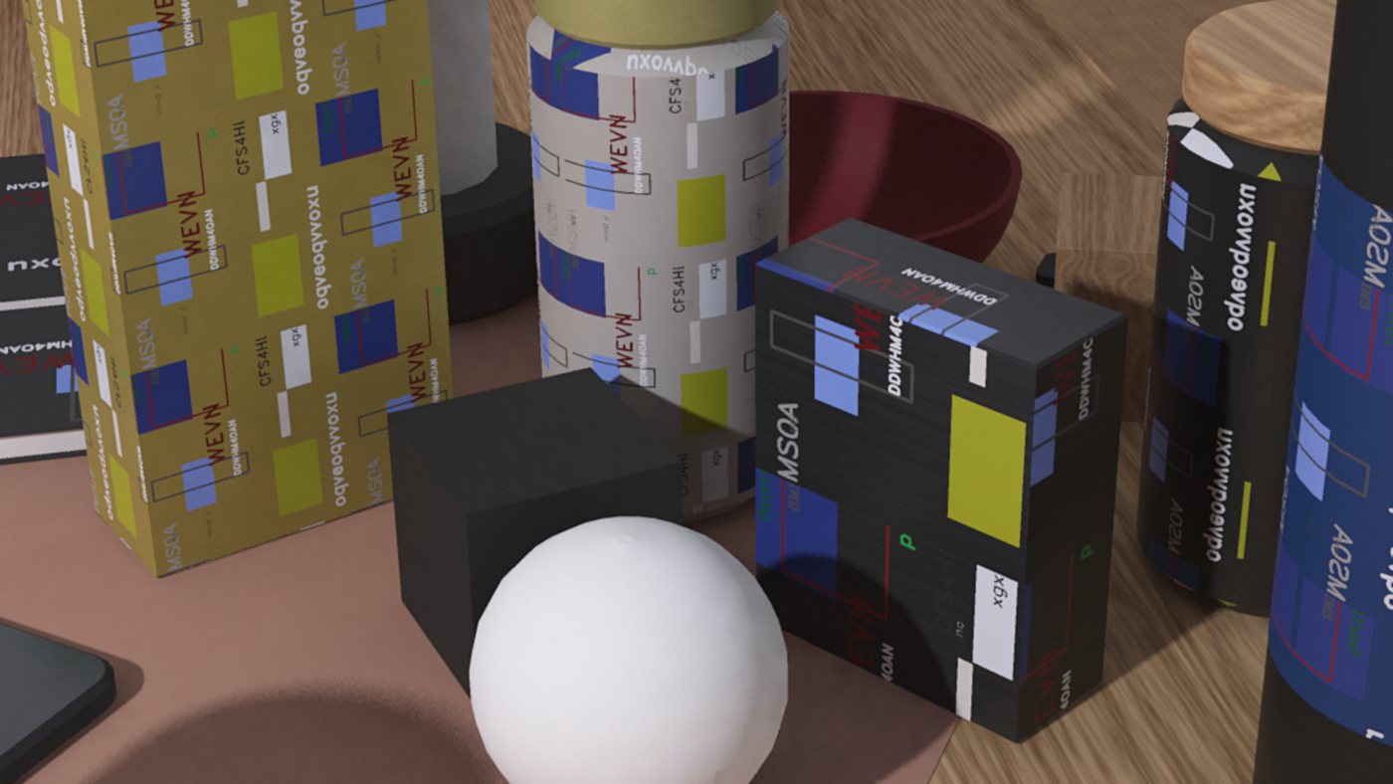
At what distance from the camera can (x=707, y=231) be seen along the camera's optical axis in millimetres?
619

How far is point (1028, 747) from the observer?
575 millimetres

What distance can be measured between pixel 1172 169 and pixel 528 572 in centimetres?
17.8

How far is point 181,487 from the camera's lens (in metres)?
0.634

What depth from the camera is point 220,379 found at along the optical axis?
2.062 feet

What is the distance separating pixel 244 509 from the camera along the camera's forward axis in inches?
25.48

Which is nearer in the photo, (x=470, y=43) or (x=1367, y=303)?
(x=1367, y=303)

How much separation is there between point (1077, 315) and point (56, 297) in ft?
1.126

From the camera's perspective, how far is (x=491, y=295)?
76.1 cm

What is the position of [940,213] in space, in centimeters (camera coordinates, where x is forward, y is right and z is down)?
(79.2, 7.5, -5.5)

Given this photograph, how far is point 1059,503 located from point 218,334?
0.208 metres

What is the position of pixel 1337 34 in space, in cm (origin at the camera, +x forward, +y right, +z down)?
(47.2, 11.7, -6.5)

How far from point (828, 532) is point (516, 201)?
20.7 centimetres

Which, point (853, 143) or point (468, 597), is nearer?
point (468, 597)

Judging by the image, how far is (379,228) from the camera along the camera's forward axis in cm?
63.8

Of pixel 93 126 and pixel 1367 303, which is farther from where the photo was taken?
pixel 93 126

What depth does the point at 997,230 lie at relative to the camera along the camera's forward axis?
73.6 centimetres
